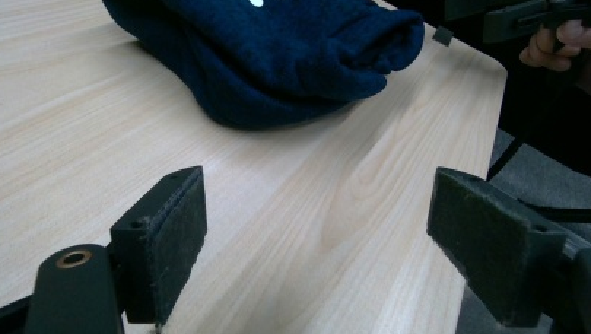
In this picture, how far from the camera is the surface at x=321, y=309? 13.4 cm
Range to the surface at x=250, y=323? 12.4 cm
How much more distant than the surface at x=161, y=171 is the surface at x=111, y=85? 2.8 cm
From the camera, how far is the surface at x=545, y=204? 124.5 cm
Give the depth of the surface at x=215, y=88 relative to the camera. 17.3 cm
